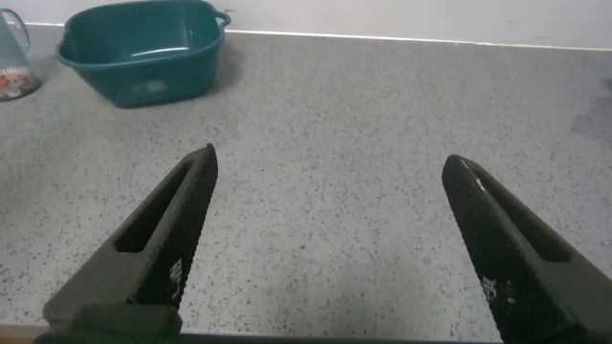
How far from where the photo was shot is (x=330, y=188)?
0.35m

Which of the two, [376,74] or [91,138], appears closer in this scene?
[91,138]

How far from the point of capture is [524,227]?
0.283 ft

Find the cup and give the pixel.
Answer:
[11,58]

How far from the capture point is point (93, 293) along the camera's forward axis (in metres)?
0.07

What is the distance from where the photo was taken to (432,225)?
31.6 cm

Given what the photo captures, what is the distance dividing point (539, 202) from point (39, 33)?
2.969 feet

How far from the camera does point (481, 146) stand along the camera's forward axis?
403 mm

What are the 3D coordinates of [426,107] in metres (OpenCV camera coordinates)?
(0.182, -0.101, 0.461)

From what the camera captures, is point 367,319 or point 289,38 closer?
point 367,319

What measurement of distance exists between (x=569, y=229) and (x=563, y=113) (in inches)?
9.33

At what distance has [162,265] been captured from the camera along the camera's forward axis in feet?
0.25

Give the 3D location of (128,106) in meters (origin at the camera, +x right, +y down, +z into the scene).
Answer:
(-0.254, -0.100, 0.447)

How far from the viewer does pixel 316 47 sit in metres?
0.59

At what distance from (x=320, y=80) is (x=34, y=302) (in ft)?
1.44

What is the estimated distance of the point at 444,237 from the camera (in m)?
0.31

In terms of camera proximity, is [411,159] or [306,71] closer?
[411,159]

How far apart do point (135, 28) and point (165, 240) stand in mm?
551
